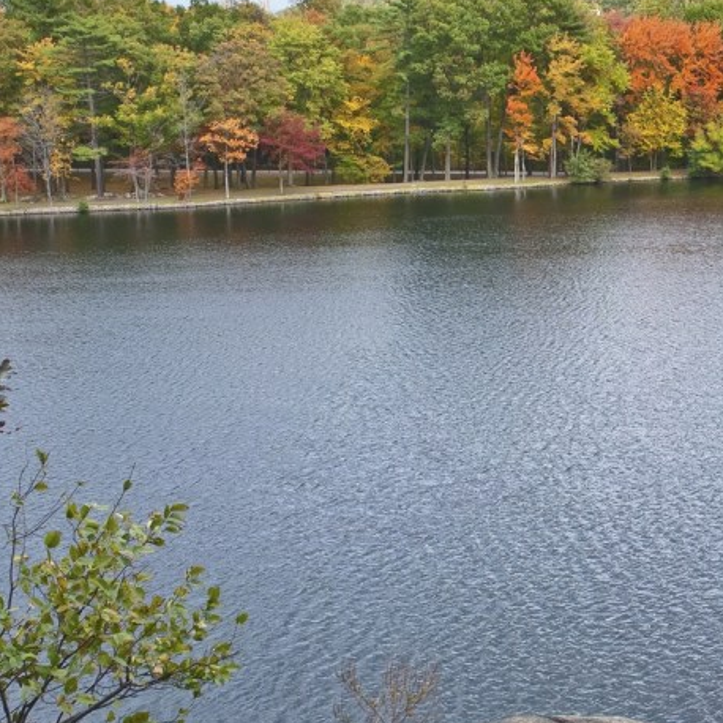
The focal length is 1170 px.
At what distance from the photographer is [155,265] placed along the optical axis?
44950mm

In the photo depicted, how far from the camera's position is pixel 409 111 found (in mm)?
73113

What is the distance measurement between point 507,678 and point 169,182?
61829 millimetres

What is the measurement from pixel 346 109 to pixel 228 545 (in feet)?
188

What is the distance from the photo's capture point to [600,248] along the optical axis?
4574 cm

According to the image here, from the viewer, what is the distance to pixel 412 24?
2850 inches

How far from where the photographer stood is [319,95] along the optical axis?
70.2m

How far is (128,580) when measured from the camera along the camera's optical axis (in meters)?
6.63

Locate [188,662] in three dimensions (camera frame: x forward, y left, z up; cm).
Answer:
(649, 95, -166)

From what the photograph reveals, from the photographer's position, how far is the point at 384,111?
243ft

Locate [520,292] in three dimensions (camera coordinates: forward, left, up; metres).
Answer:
(36.74, -4.98, 2.16)

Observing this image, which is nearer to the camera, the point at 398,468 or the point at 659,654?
the point at 659,654

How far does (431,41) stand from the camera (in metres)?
70.4

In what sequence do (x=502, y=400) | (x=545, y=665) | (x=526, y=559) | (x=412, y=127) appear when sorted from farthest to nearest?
(x=412, y=127) → (x=502, y=400) → (x=526, y=559) → (x=545, y=665)

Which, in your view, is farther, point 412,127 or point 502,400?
point 412,127

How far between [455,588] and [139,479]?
6.82 meters

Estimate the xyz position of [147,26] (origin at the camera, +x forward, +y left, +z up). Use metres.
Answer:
(71.96, 13.11, 20.58)

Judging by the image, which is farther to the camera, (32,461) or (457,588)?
(32,461)

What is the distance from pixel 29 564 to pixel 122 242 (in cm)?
4612

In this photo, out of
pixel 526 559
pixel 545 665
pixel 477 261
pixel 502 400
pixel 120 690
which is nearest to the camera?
pixel 120 690

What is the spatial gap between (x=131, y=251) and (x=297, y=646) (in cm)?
3704

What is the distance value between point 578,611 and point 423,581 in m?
2.18

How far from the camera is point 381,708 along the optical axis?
12.3 meters
